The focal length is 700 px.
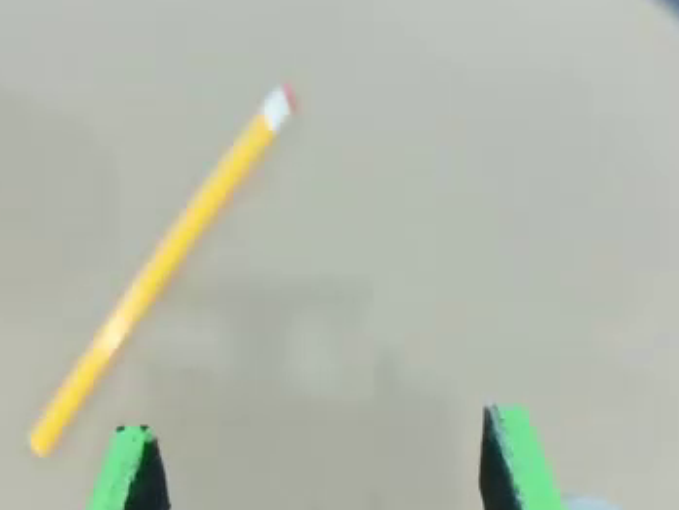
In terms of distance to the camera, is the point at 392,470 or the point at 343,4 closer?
the point at 392,470

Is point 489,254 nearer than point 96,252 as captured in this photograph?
No

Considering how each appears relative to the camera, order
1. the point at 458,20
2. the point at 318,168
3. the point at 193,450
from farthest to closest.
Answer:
the point at 458,20 → the point at 318,168 → the point at 193,450

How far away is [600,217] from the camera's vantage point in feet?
1.057

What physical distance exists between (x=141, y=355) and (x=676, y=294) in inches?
10.01

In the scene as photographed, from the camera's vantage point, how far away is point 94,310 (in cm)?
27.8

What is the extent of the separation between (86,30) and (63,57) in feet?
0.054

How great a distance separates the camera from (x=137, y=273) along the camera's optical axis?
28.3 centimetres

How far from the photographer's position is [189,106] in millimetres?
297

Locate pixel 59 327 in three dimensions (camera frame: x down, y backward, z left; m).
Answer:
(0.029, -0.274, 0.115)

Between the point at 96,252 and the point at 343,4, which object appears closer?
the point at 96,252

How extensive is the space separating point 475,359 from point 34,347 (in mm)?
189

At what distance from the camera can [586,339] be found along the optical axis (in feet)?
1.027

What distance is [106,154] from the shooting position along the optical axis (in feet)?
0.943

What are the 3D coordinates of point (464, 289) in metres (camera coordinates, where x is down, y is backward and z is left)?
(0.015, -0.306, -0.055)

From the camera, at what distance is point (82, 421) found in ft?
0.889

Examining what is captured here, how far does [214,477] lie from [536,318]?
0.157m

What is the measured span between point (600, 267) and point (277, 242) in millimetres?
152

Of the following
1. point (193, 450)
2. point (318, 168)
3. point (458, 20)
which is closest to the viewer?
point (193, 450)

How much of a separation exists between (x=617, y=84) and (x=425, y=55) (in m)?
0.103

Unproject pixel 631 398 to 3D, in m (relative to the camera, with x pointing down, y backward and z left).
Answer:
(0.067, -0.314, -0.140)

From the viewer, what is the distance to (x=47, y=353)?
272 millimetres

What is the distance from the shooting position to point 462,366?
0.301 meters
